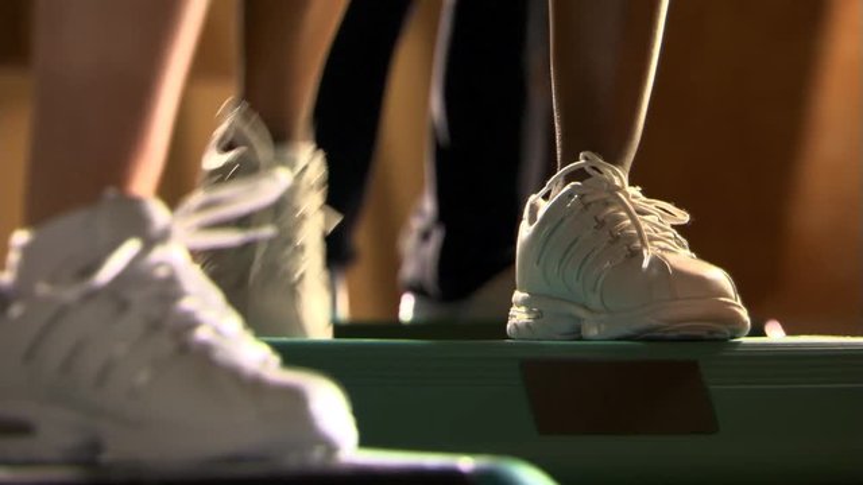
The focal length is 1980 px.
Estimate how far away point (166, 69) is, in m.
1.35
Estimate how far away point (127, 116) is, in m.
1.34
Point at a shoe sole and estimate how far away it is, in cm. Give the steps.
Pixel: (626, 321)
Edges: (510, 318), (747, 321)
Span in pixels = sqrt((747 - 510)^2 + (321 - 318)^2) = 237 px
Real span: about 21.1 cm
Distance = focal length * real span / span in pixels = 1980 * 21.1 / 237 = 176.3 cm
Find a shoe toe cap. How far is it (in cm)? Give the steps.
Pixel: (665, 282)
Edges: (603, 286), (730, 278)
Span in pixels = sqrt((730 - 603)^2 + (286 - 278)^2) = 127 px
Real span: about 11.2 cm
Distance = focal length * real span / span in pixels = 1980 * 11.2 / 127 = 174.6 cm
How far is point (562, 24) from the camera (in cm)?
187.5
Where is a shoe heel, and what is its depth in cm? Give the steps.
Pixel: (544, 318)
Edges: (510, 314), (581, 321)
Span in pixels = sqrt((581 - 510)^2 + (321 - 314)^2) = 71 px
Real span: about 6.6 cm
Distance = focal length * real span / span in pixels = 1980 * 6.6 / 71 = 184.1 cm
